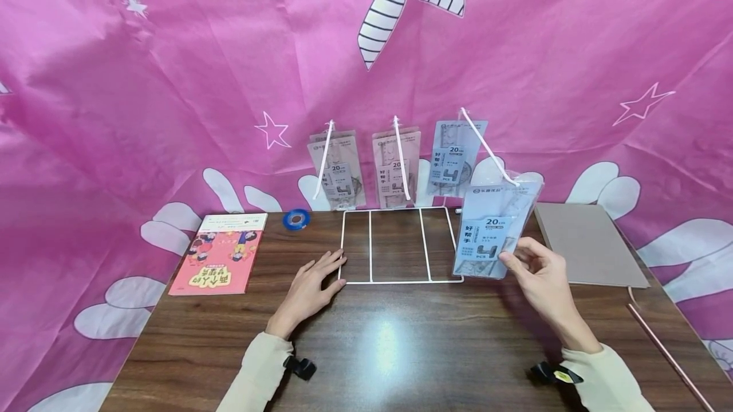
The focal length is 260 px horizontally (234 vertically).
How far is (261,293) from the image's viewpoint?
21.92 inches

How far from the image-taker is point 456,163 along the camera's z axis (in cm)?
51.8

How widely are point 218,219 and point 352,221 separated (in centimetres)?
35.5

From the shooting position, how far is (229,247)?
628 millimetres

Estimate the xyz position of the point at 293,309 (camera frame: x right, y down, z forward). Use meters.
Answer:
(-0.116, 0.199, 0.459)

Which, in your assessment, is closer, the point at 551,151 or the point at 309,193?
the point at 551,151

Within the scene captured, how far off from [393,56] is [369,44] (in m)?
0.05

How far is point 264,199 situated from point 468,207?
484mm

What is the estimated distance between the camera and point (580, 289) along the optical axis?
1.679 ft

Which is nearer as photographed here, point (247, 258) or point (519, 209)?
point (519, 209)

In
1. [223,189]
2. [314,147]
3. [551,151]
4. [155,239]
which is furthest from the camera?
[223,189]

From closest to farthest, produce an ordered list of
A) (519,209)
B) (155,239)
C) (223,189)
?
(519,209) < (155,239) < (223,189)

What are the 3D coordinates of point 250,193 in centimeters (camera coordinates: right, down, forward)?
(-26.3, -3.6, 63.0)

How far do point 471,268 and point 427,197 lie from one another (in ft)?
0.77

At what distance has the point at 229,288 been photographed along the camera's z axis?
56.2cm

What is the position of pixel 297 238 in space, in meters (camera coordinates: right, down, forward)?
(-0.154, 0.088, 0.641)

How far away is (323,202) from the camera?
0.66 m

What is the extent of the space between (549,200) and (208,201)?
82.9 centimetres

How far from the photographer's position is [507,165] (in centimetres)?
54.0

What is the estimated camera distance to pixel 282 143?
48.5cm

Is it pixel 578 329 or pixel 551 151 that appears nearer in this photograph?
pixel 578 329

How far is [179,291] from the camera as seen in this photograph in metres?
0.56

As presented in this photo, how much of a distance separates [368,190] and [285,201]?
21.5cm
